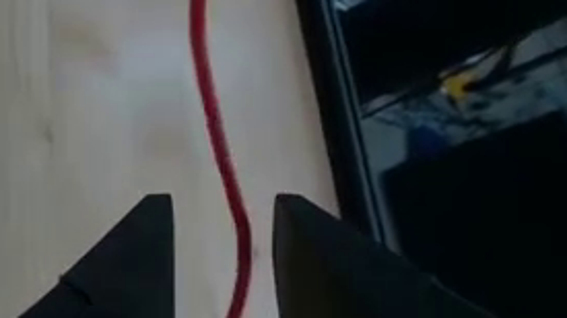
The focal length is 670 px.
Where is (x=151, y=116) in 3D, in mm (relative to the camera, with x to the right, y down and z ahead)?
(-65, -20, 322)

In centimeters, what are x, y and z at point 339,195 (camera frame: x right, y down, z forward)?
(3.3, 2.2, 43.8)

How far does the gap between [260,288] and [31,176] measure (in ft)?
0.460

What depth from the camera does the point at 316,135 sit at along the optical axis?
1.455ft

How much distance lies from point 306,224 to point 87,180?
20.3 cm

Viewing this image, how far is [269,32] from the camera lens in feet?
1.440

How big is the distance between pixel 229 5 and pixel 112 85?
0.425 feet

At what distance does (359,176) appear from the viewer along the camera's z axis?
43.5 cm

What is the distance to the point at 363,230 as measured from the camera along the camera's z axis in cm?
42.5

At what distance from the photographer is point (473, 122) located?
2624mm

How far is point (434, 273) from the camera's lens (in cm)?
215.8

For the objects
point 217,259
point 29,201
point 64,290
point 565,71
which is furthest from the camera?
point 565,71

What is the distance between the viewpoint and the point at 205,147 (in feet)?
1.142

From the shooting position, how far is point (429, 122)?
256.1 cm

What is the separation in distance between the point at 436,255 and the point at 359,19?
50.74 inches

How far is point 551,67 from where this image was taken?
307.5 centimetres

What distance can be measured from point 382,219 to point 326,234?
0.352 metres

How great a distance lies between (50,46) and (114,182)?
2.63 inches

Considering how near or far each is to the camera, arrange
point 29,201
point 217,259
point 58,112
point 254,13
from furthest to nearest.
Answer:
point 254,13 → point 217,259 → point 58,112 → point 29,201

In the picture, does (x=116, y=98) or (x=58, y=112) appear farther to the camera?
(x=116, y=98)

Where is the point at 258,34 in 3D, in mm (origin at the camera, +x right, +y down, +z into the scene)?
(-17, -80, 428)

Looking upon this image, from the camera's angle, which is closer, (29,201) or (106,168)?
(29,201)

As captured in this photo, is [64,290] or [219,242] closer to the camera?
[64,290]
